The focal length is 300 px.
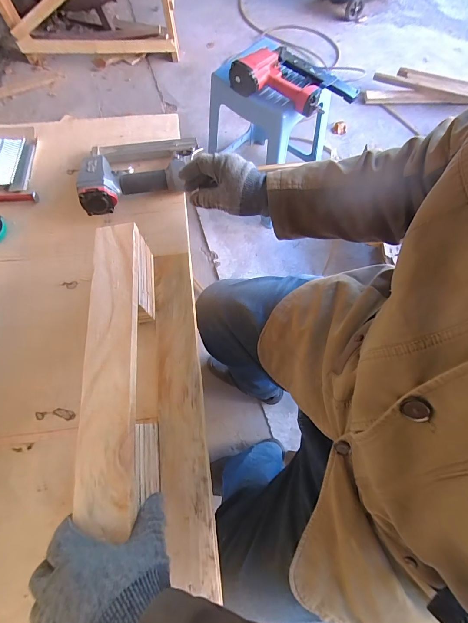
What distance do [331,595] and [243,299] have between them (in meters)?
0.448

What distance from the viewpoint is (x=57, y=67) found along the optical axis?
1389 mm

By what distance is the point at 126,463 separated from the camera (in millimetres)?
334

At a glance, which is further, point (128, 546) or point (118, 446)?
point (118, 446)

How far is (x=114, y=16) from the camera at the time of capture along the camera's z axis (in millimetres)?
1408

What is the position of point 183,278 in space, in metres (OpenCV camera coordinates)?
(-0.084, -0.058, 0.516)

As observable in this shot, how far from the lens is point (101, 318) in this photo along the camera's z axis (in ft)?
1.281

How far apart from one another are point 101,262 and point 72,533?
0.301 metres

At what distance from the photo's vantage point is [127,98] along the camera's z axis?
1468mm

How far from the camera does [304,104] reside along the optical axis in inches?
31.35

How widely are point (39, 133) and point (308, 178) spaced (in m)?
0.567

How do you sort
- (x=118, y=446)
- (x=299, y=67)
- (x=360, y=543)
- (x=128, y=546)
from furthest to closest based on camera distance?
(x=299, y=67), (x=360, y=543), (x=118, y=446), (x=128, y=546)

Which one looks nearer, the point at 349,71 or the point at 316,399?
the point at 316,399

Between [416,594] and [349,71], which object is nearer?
[416,594]

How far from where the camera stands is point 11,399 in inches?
18.37

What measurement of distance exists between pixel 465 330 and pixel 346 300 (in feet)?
0.895

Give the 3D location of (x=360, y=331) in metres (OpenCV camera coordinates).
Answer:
(0.171, 0.026, 0.399)

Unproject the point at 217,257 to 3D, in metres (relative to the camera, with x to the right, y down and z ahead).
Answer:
(-0.061, -0.219, 1.200)

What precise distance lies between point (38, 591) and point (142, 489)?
10.7 centimetres

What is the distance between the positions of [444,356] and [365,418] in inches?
3.18

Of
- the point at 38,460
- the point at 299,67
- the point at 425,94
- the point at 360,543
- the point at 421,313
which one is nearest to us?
the point at 421,313

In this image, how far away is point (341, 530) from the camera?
0.380 m

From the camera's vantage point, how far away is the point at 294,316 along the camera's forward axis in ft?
1.720
